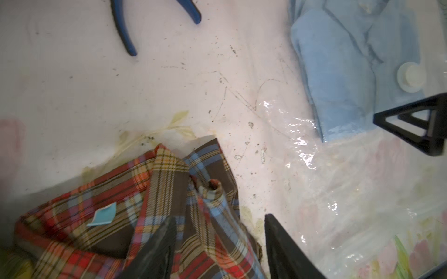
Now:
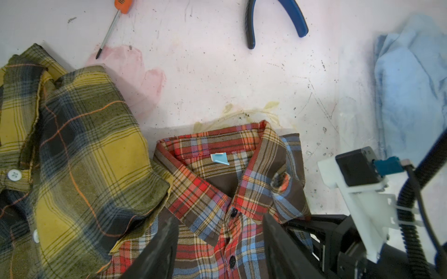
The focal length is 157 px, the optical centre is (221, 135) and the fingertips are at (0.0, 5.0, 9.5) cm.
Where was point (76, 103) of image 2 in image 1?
out of view
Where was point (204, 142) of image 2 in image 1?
[86, 197]
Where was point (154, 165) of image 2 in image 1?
[5, 260]
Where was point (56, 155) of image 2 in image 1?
out of view
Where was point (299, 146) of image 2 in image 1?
[218, 155]
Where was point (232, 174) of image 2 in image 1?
[128, 226]
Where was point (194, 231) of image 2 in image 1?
out of view
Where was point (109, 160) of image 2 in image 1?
out of view
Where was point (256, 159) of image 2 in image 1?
[148, 201]
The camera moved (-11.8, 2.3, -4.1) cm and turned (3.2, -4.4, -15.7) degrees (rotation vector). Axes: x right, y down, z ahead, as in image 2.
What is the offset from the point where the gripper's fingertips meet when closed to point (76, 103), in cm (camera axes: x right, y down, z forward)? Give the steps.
Match in image 1: out of view, so can't triangulate
Depth ≈ 18.1 cm
Right of the camera ≈ -16.8 cm
Down from the camera ≈ -3.5 cm
From the fingertips = (right, down, depth) - fingertips = (-16.8, -3.5, 18.1) - (0.0, 5.0, 9.5) = (-16.8, -8.5, 8.6) cm
Between the fingers? no
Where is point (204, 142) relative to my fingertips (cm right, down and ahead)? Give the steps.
Match in image 1: (86, 197)
Lens distortion: small
Corrected for the turn = (86, 197) rotated by (-3.2, 4.4, 15.7) degrees = (92, 167)
Shift in x = 92 - 204 = -112 px
Pixels from centre = 92 - 221 = -129 px
Depth = (focal length * move right - pixels from centre * move ahead) / shift = (157 * (-11.8) - (-129) * (-4.1)) / (-112) = (-1852.6 - 528.9) / (-112) = -2381.5 / (-112) = 21.3 cm
Right of the camera = (x - centre x) * depth / focal length = (204 - 221) * 21.3 / 157 = -2.3 cm
Down from the camera = (y - centre y) * depth / focal length = (142 - 135) * 21.3 / 157 = 0.9 cm
From the fingertips = (right, down, depth) - fingertips = (-2.3, 0.9, 21.3) - (0.0, 5.0, 9.5) = (-2.3, -4.1, 11.8) cm
Between the fingers? no
